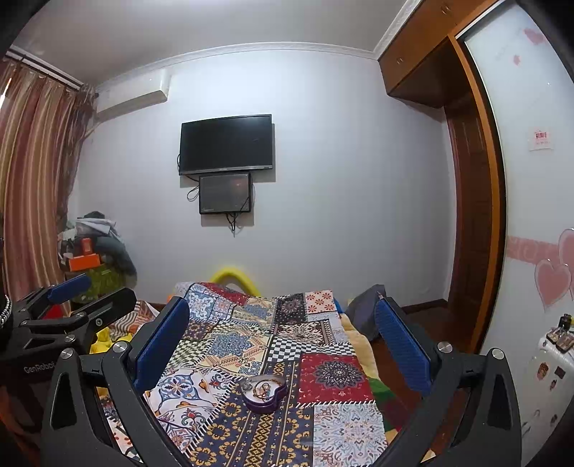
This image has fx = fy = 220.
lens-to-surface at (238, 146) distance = 1.51 meters
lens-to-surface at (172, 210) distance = 1.61 meters
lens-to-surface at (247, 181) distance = 1.53 meters
